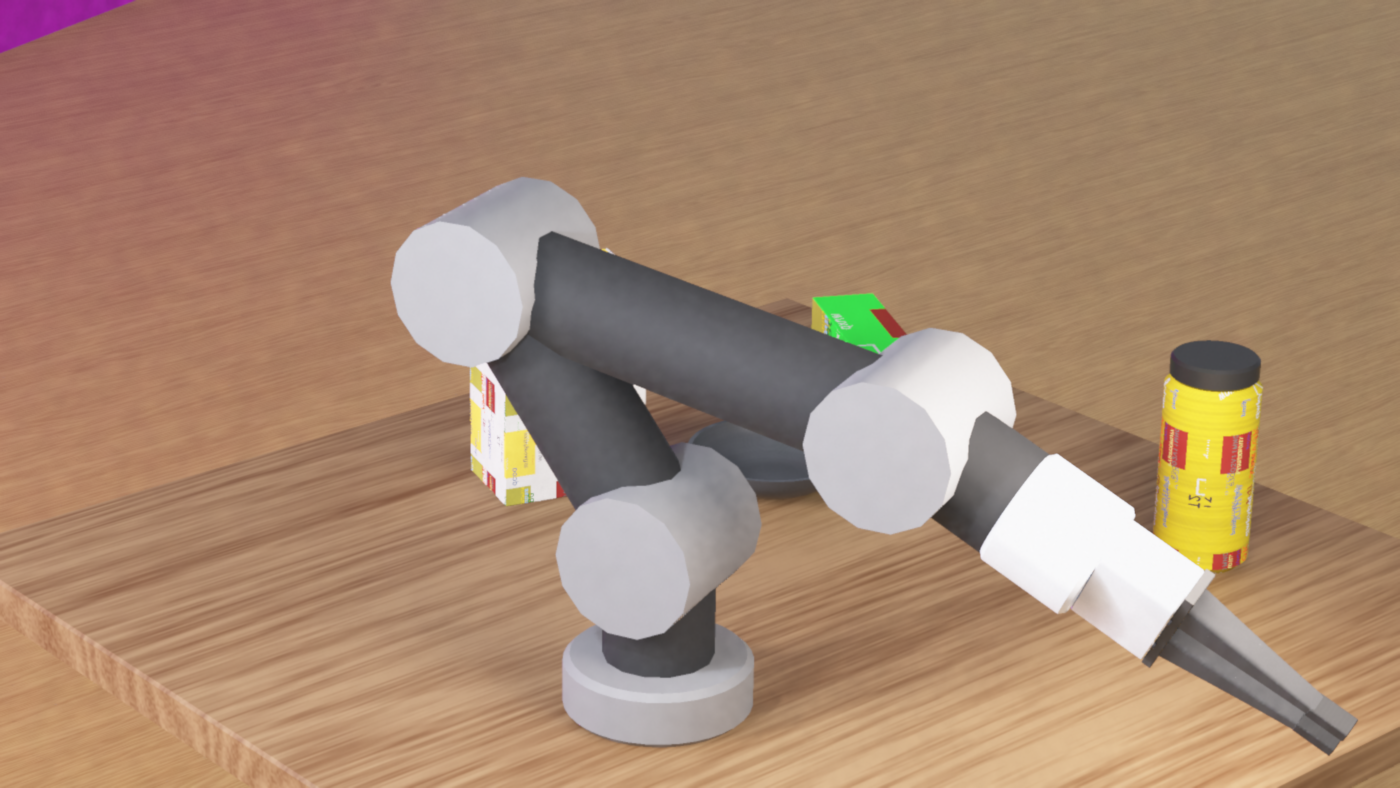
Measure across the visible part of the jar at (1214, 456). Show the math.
Actual size: about 6.2 cm
Edge pixels: (1159, 452), (1255, 460)
Size in pixels = sqrt((1255 - 1159)^2 + (460 - 452)^2) = 96 px
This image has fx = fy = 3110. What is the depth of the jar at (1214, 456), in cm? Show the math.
Distance from the camera = focal length * actual size / size in pixels = 3110 * 6.2 / 96 = 200.9 cm
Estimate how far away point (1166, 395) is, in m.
2.01
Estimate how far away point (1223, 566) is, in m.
2.03
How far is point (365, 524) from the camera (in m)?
2.09
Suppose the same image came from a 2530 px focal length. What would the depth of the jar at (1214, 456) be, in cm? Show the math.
Distance from the camera = focal length * actual size / size in pixels = 2530 * 6.2 / 96 = 163.4 cm
